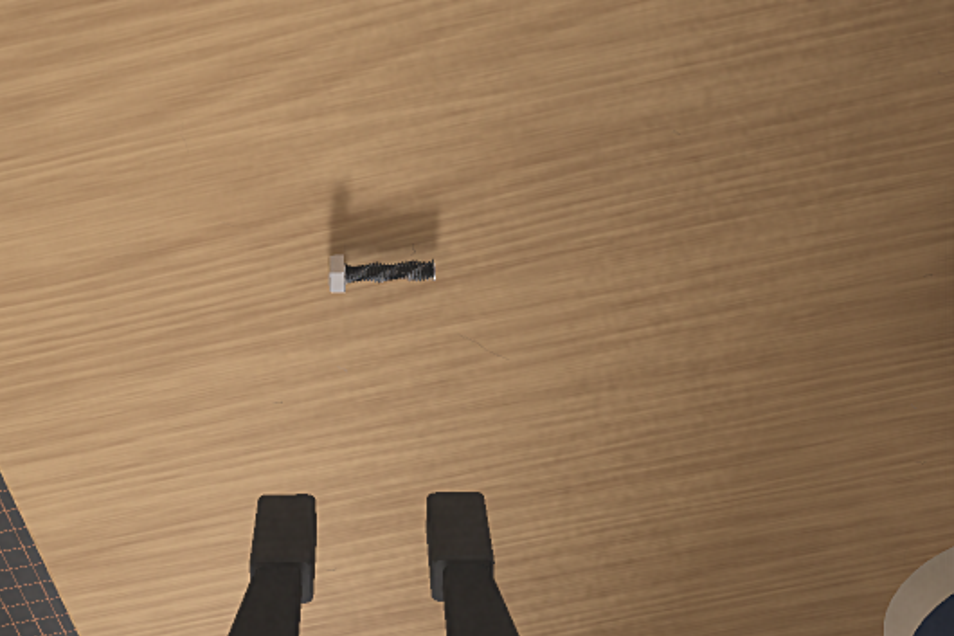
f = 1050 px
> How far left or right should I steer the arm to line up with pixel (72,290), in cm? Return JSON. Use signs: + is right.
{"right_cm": -7.8}
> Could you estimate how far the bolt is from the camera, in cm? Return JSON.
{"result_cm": 27.0}
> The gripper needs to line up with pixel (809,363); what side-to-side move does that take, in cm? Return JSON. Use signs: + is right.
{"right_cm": 12.4}
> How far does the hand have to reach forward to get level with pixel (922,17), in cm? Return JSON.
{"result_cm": 10.7}
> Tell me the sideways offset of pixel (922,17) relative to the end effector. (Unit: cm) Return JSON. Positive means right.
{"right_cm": 13.2}
